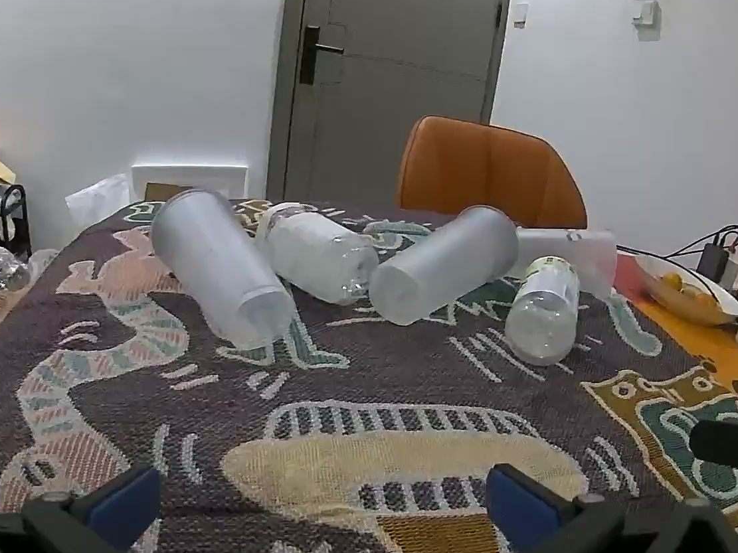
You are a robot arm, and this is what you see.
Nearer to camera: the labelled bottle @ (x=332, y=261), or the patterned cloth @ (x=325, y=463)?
The nearer one is the patterned cloth.
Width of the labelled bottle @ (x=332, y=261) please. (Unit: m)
Approximately 0.066 m.
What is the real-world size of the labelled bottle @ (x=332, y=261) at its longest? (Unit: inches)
My estimate is 4.3 in.
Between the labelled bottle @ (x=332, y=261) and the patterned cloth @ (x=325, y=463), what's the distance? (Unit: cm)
The distance is about 19.3 cm.
